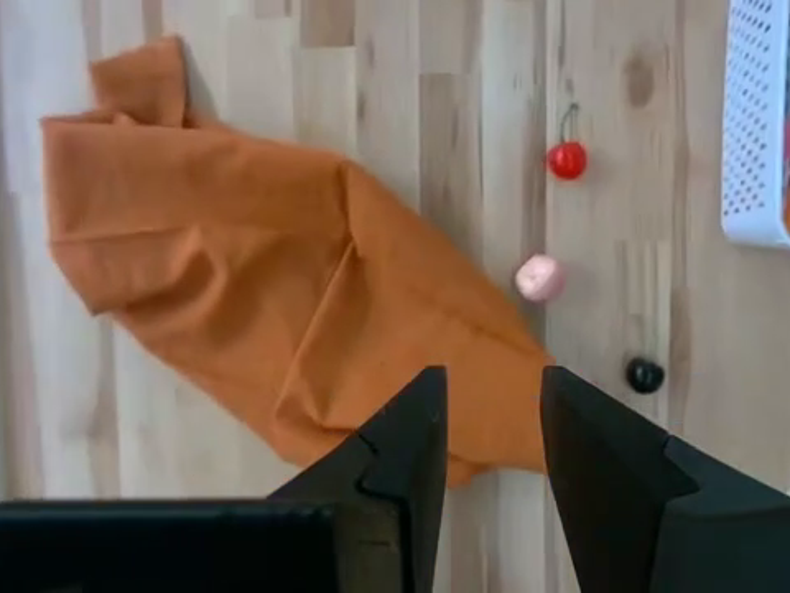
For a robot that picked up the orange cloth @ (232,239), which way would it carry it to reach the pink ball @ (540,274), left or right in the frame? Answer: right
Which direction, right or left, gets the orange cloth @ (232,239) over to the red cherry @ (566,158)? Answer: right
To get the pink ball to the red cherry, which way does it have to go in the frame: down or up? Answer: up
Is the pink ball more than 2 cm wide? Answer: yes
